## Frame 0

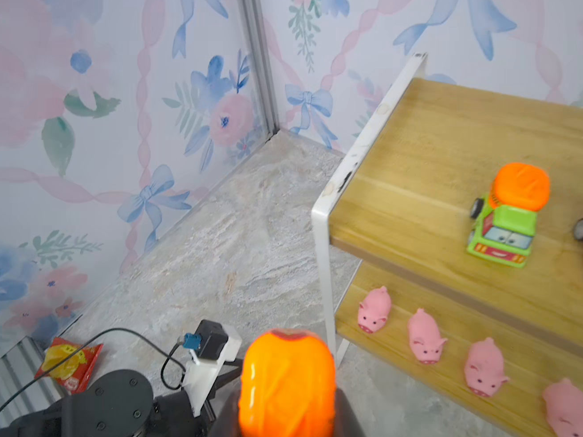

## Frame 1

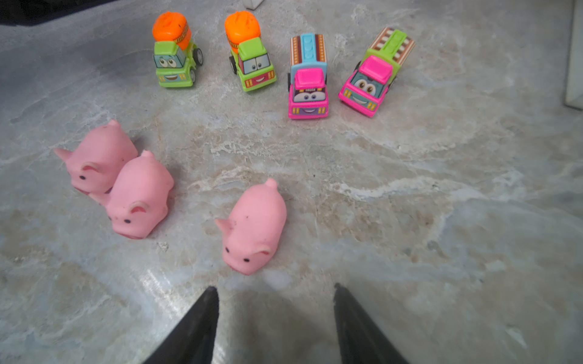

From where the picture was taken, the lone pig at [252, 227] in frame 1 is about 10.6cm away.
